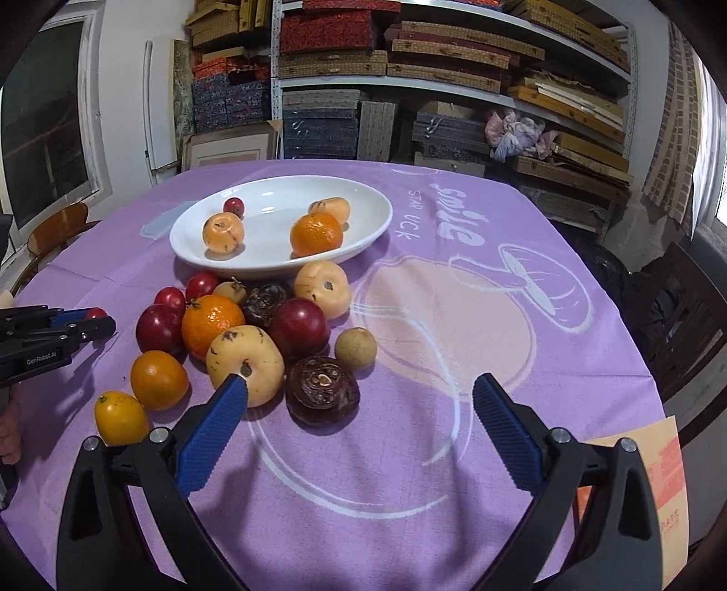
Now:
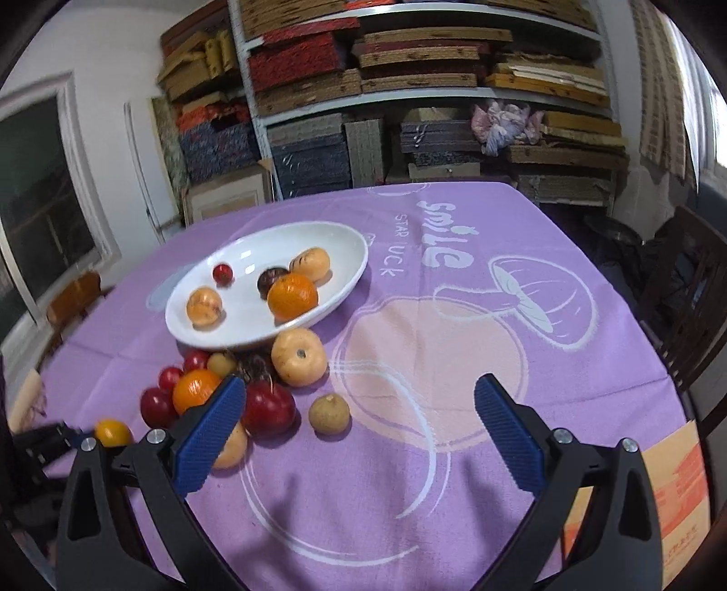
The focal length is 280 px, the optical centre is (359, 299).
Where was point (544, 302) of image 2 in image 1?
[547, 289]
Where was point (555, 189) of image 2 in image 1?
[552, 206]
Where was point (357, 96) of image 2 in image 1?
[380, 77]
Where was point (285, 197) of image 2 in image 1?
[286, 161]
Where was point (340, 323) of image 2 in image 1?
[358, 270]
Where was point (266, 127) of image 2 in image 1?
[282, 90]
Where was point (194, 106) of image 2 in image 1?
[215, 56]
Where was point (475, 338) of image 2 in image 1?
[489, 305]
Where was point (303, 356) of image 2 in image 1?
[330, 288]
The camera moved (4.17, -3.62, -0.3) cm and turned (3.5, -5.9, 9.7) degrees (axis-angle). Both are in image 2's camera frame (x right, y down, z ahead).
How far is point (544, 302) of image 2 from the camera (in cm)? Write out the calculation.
In image 1: (547, 289)
Lens distortion: too large to triangulate
Depth by eye ≈ 24.0 cm
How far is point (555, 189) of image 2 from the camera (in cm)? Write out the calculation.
In image 1: (552, 206)
Lens distortion: too large to triangulate
Depth by eye ≈ 100.7 cm
